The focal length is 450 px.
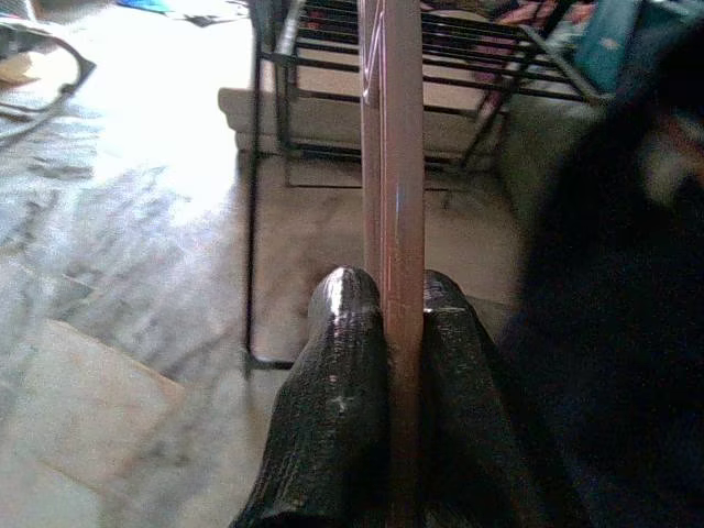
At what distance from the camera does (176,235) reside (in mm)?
1090

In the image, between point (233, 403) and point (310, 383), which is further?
point (233, 403)

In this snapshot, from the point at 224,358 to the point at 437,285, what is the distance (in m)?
0.855

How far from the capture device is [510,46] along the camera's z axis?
3.250 feet

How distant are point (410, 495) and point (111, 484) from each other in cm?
79.8

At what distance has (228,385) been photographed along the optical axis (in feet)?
2.725

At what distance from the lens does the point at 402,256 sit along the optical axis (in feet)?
0.228

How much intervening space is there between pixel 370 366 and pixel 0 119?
67.74 inches

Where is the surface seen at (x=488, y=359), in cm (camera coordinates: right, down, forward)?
(2.0, 1.4, 6.4)

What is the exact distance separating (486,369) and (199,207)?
1.200 metres

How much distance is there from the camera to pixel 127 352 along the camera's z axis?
33.52 inches

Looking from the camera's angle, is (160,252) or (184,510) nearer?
(184,510)

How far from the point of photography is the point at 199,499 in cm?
69.2

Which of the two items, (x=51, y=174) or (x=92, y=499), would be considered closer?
(x=92, y=499)

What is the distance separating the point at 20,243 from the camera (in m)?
1.008

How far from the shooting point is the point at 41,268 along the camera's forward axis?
965 millimetres

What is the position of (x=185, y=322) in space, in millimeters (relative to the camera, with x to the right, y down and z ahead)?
(-344, 131, 914)
